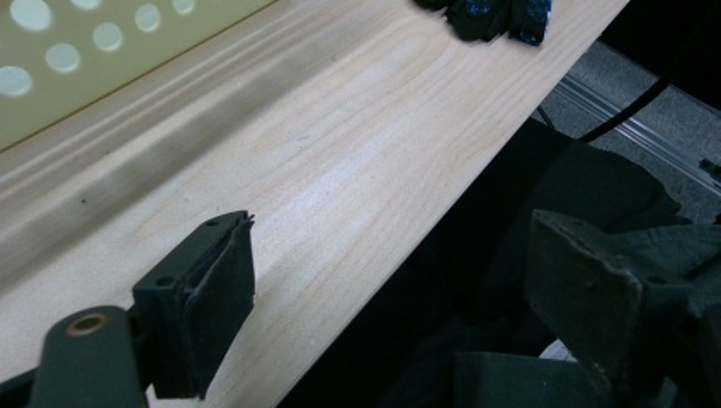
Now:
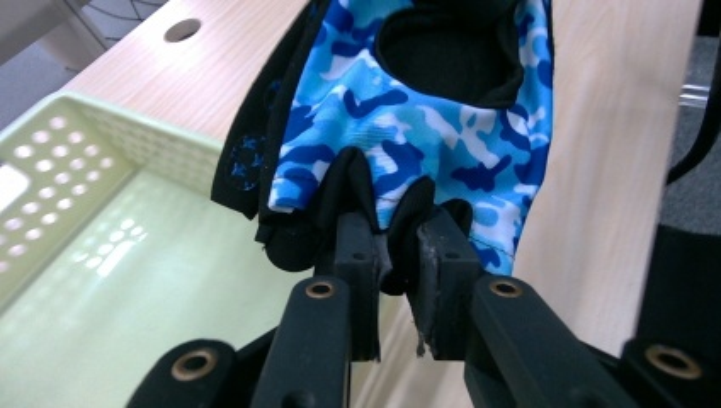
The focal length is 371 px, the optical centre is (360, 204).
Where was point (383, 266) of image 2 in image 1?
on the gripper
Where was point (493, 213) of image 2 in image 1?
out of view
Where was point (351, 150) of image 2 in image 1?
moved
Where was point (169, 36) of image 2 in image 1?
out of view
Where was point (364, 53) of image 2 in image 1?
out of view
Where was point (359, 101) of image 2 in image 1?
out of view
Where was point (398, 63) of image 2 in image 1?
out of view
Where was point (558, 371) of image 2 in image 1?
on the gripper
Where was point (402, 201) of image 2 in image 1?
moved
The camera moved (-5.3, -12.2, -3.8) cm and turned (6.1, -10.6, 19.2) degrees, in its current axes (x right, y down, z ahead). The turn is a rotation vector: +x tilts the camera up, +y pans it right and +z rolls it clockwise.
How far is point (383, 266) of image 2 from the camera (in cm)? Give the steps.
Match in image 1: it moves with the camera, so can't triangulate
Depth ~ 8.1 cm
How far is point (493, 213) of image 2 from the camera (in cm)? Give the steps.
Match in image 1: out of view, so can't triangulate
Depth ~ 9.5 cm
